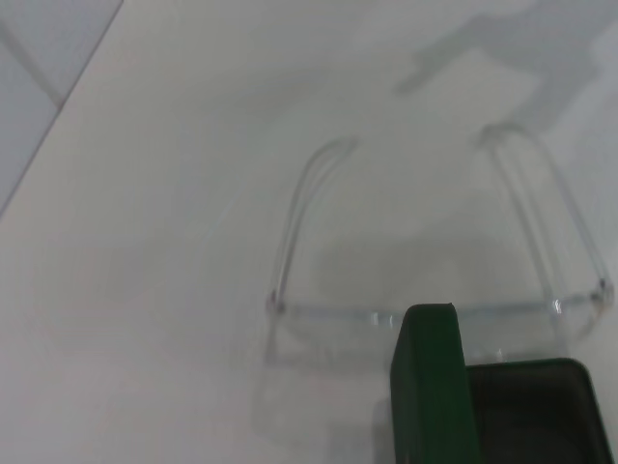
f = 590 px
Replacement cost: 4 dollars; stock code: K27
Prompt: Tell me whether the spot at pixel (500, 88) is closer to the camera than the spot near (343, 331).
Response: No

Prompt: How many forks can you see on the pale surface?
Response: None, there are no forks.

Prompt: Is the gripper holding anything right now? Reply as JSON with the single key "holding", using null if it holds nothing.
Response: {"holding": null}

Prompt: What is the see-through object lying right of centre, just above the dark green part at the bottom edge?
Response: It is a pair of clear glasses.

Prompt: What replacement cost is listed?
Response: 4 dollars

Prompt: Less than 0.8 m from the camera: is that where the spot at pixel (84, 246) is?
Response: Yes

